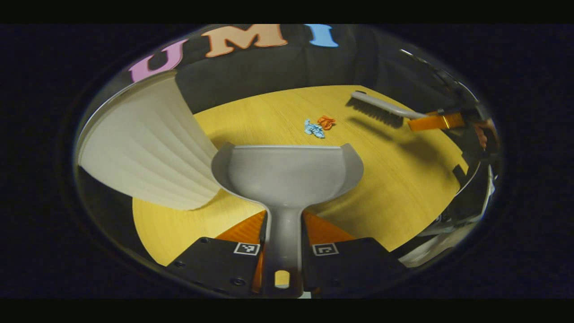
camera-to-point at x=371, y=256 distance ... 5.0 cm
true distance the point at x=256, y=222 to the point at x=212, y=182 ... 12.6 cm
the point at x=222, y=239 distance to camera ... 7.9 cm
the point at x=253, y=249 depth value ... 6.6 cm
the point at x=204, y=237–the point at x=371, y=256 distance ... 10.2 cm
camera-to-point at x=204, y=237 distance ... 7.0 cm
